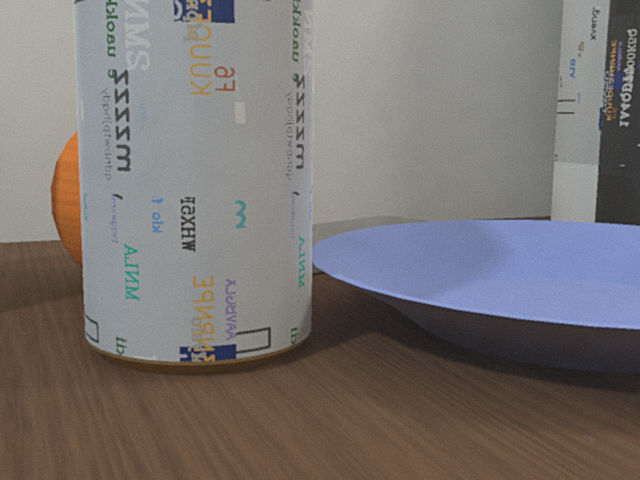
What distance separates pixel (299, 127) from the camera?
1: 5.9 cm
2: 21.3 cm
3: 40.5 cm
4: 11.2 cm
2
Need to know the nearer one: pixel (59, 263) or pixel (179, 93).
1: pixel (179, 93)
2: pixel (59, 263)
1
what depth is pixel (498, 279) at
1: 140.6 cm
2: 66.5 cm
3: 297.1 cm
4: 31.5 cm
4
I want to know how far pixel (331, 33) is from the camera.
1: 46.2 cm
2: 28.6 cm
1
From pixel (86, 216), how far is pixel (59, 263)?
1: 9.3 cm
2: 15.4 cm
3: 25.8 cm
2
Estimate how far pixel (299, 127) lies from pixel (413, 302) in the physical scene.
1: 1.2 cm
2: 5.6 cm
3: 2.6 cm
2
